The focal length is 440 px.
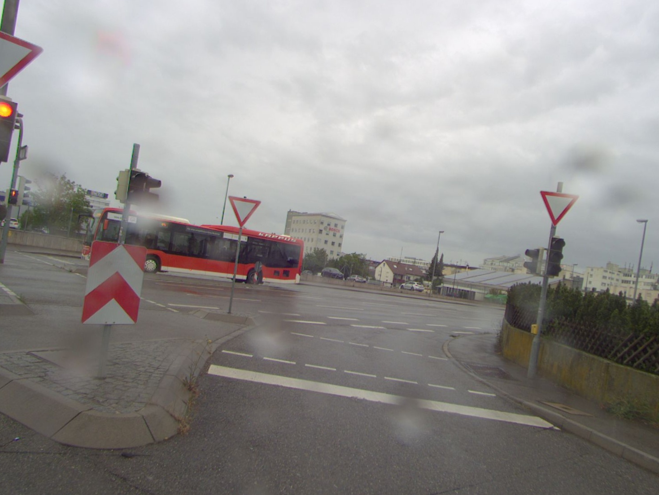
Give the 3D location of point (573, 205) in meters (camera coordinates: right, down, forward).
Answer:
(5.37, -0.89, 9.53)

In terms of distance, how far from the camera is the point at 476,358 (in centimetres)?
1181

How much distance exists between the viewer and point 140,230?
25109 mm

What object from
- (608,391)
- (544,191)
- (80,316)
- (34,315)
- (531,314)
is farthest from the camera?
(531,314)

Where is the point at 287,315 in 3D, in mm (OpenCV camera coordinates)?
(-1402, 2204, 14900)

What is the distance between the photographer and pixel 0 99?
633cm

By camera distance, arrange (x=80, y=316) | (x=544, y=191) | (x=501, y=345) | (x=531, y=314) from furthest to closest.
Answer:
(x=501, y=345) → (x=531, y=314) → (x=544, y=191) → (x=80, y=316)

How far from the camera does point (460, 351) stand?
41.6 feet

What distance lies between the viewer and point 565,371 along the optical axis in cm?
899

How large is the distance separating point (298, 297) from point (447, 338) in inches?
368

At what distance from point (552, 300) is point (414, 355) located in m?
3.67

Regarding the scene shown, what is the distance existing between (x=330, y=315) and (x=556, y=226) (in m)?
9.86

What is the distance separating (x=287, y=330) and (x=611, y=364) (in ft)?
23.7

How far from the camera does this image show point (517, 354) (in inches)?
457

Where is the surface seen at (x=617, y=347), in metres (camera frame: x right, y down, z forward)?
(5.17, 1.73, 7.62)

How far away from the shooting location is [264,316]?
1359cm

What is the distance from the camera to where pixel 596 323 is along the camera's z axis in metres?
8.68

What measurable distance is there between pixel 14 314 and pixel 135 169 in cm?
316

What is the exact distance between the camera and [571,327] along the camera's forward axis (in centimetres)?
924

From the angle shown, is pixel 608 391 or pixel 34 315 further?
pixel 34 315

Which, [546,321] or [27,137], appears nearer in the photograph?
[27,137]

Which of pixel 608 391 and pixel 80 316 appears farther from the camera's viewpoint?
pixel 80 316

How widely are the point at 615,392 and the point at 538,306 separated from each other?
3.47 meters
